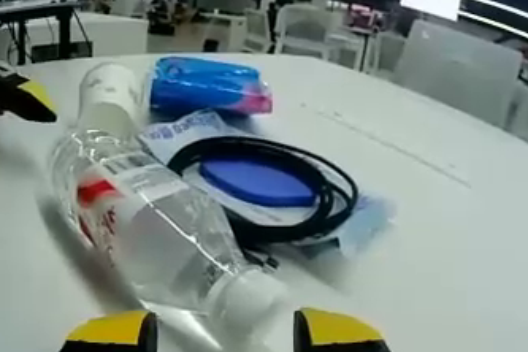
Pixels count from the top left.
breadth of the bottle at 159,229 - 5.6 cm
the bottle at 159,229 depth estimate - 14.2 cm
